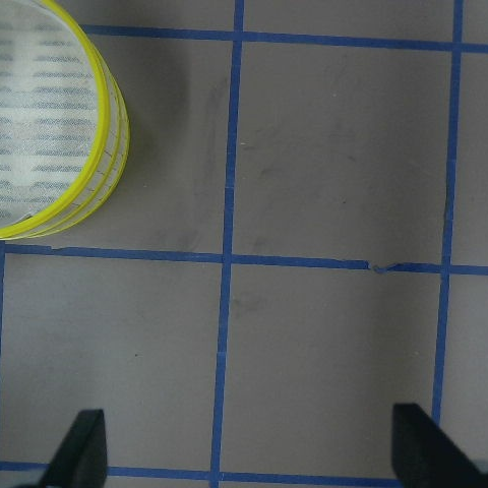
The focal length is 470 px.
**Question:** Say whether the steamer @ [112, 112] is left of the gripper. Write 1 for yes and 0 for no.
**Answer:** 1

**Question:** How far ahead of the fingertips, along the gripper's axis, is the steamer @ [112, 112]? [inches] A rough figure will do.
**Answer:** 10 in

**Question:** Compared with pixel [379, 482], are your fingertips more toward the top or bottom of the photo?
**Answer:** top

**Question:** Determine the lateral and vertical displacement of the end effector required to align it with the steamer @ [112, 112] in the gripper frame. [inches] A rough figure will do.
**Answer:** left by 4 in, up by 6 in

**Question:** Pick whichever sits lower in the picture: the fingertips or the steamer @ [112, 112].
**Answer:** the fingertips

